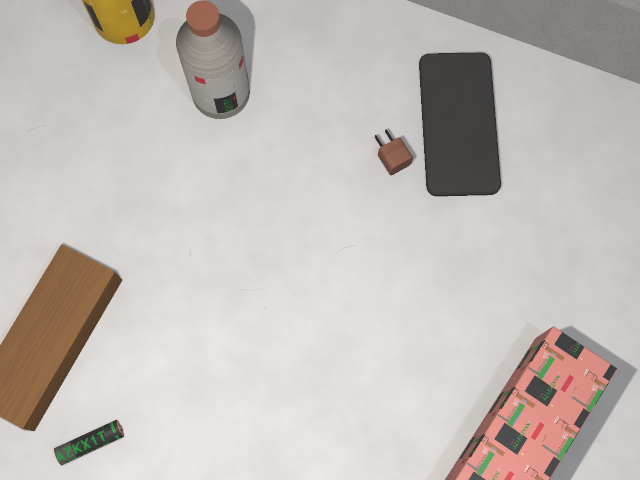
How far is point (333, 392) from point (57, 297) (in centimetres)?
28.7

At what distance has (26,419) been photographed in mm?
880

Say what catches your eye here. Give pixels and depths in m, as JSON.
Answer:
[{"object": "block", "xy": [51, 334], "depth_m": 0.901}, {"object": "phone", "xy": [459, 124], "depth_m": 0.992}]

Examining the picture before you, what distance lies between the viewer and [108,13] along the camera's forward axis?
0.949m

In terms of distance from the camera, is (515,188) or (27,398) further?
(515,188)

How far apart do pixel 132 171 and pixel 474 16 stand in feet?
3.678

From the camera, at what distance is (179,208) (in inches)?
38.38

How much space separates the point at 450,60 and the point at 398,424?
0.393 metres

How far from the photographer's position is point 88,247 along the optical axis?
0.964 m

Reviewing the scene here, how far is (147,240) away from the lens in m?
0.966

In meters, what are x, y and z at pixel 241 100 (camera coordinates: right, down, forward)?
(-0.083, -0.147, 0.981)

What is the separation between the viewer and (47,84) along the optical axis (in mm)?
1009

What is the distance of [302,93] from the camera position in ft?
3.309

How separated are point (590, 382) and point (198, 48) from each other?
18.74 inches

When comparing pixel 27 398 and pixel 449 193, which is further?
pixel 449 193

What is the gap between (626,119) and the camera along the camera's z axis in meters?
1.003

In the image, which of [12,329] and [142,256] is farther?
[142,256]

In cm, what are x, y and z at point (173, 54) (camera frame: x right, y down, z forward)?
(-16.0, -20.3, 101.9)
